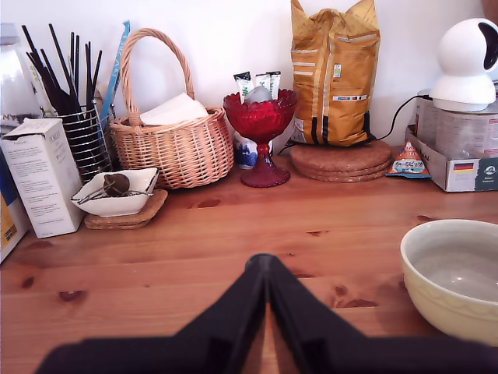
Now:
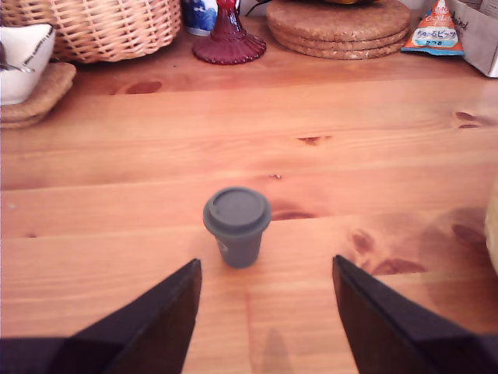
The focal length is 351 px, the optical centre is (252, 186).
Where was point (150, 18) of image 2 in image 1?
[215, 161]
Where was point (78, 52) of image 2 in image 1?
[169, 183]
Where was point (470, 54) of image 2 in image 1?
[434, 176]
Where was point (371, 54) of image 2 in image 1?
[362, 178]
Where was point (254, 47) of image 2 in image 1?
[282, 176]
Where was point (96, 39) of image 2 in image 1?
[181, 175]
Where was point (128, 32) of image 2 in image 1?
[201, 170]
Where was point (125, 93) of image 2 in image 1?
[197, 207]
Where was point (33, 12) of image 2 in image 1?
[146, 161]
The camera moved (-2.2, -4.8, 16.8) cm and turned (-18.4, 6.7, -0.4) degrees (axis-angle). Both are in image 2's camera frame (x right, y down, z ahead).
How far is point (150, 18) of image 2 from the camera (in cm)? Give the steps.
Same point in image 1: (215, 161)
Lens distortion: small
Without the rotation = (215, 161) rotated by (18.4, -6.7, 0.4) degrees = (168, 38)
Disparity in y = 38 - 18 = 20 px
Pixels from centre = 38 - 186 = -148 px
Depth = (focal length * move down - pixels from centre * move ahead) / disparity = (351 * (-4.8) - (-148) * 16.8) / 20 = (-1684.8 - (-2486.4)) / 20 = 801.6 / 20 = 40.1 cm
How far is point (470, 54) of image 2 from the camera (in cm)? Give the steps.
Same point in image 1: (434, 176)
Lens distortion: small
Without the rotation = (434, 176) rotated by (18.4, -6.7, 0.4) degrees = (394, 63)
Disparity in x = 394 - 470 = -76 px
Pixels from centre = 394 - 252 = 142 px
Depth = (focal length * move right - pixels from centre * move ahead) / disparity = (351 * (-2.2) - 142 * 16.8) / (-76) = (-772.2 - 2385.6) / (-76) = -3157.8 / (-76) = 41.6 cm
